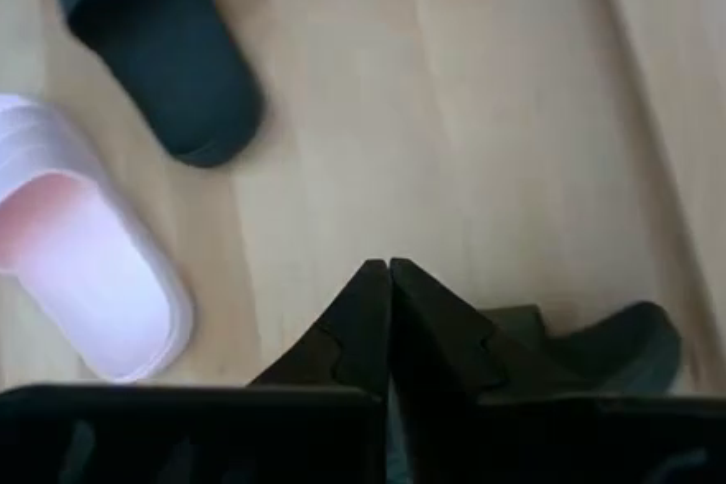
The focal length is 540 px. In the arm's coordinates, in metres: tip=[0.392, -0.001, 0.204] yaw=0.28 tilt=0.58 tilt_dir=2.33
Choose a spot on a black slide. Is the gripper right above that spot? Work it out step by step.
Black slide: pixel (613, 349)
Where the gripper would land: (463, 281)
Error right in the image ≈ 0.068 m
Error up in the image ≈ -0.030 m
Image right, in the arm's axes = (cos(yaw), sin(yaw)) = (cos(0.28), sin(0.28)) = (0.961, 0.276)
Image up, in the arm's axes = (-sin(yaw), cos(yaw)) = (-0.276, 0.961)
Move = error right × image right + error up × image up = 0.068 × (0.961, 0.276) + (-0.030) × (-0.276, 0.961) = (0.074, -0.010) m
Target = tip + move = (0.392, -0.001) + (0.074, -0.010) = (0.466, -0.011) m
Distance to move = √(0.074² + (-0.010)²) = 0.075 m
Lined up (within 0.02 m)? 0.075 ≥ 0.02, so no
